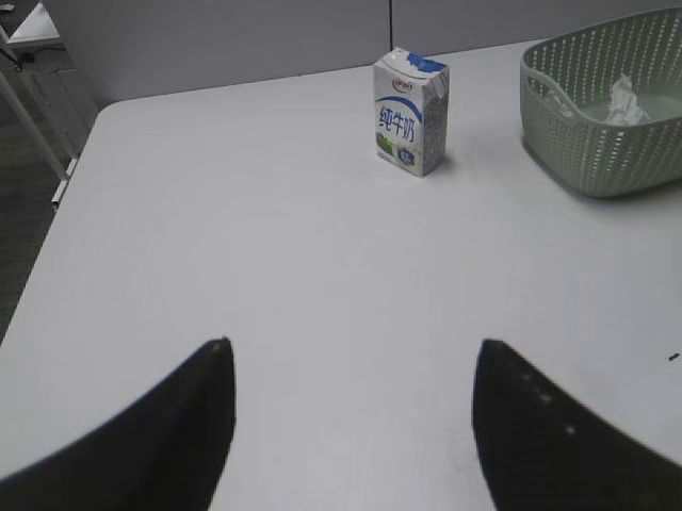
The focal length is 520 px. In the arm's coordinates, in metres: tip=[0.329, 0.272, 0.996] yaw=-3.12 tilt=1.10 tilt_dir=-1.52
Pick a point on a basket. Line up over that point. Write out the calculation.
Basket: at (600, 159)
Where the gripper would land: below the image
Offset right in the image ≈ 0.190 m
Offset up in the image ≈ 0.271 m
Image right, in the arm's axes = (cos(yaw), sin(yaw)) = (cos(-3.12), sin(-3.12)) = (-1.000, -0.022)
Image up, in the arm's axes = (-sin(yaw), cos(yaw)) = (0.022, -1.000)
Move = offset right × image right + offset up × image up = 0.190 × (-1.000, -0.022) + 0.271 × (0.022, -1.000) = (-0.184, -0.275) m
Goal = tip + move = (0.329, 0.272) + (-0.184, -0.275) = (0.145, -0.003) m
Length of the move = √((-0.184)² + (-0.275)²) = 0.331 m
Lined up before moving (within 0.02 m)? 0.331 ≥ 0.02, so no
